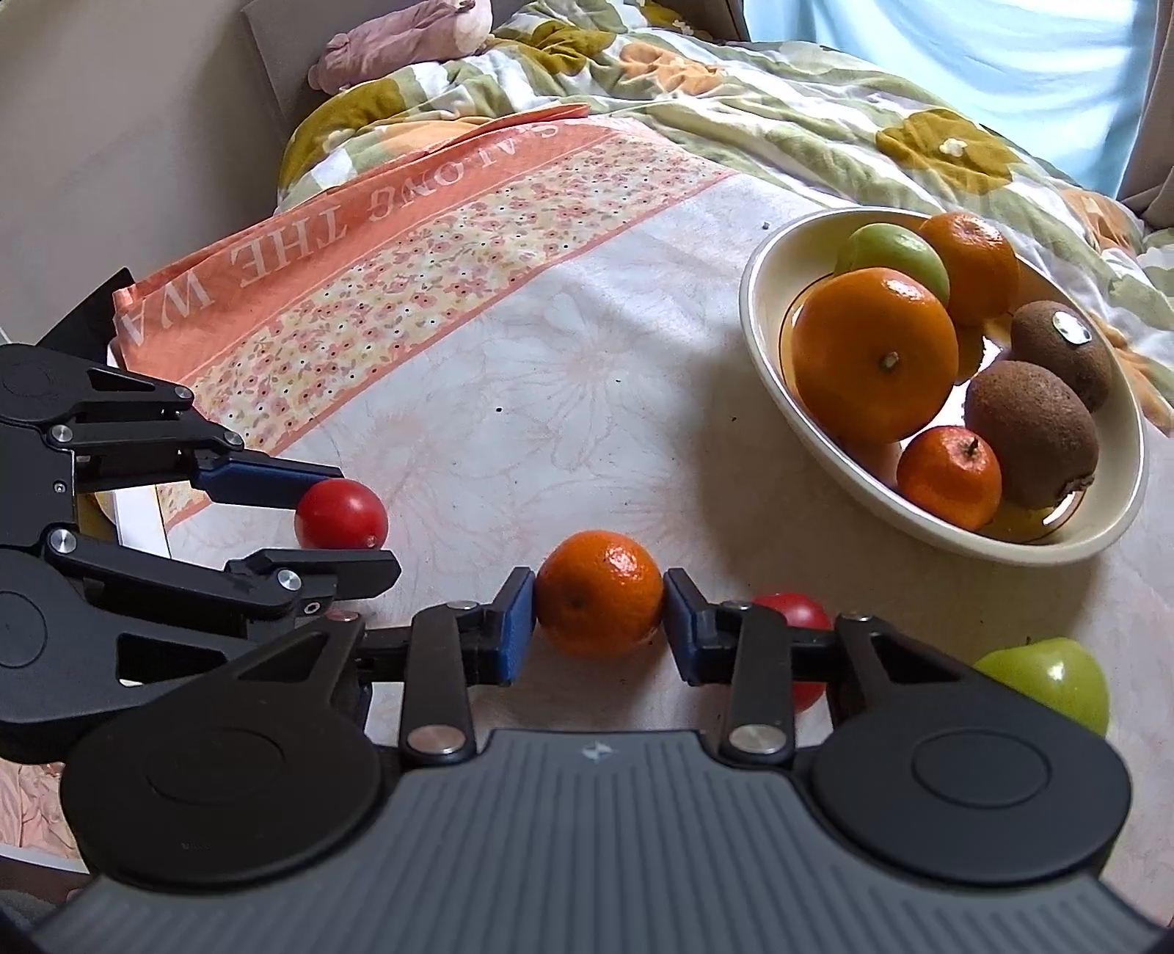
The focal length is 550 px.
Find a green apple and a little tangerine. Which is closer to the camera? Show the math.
Green apple: at (882, 243), depth ≈ 18.9 cm
Little tangerine: at (601, 588), depth ≈ 12.9 cm
Depths: 12.9 < 18.9
Answer: little tangerine
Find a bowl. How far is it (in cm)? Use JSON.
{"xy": [797, 256], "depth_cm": 23.3}
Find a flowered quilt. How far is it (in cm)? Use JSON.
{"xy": [805, 117], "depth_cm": 75.9}
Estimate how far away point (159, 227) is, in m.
0.876
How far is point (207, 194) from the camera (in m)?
0.926
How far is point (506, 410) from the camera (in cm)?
22.3
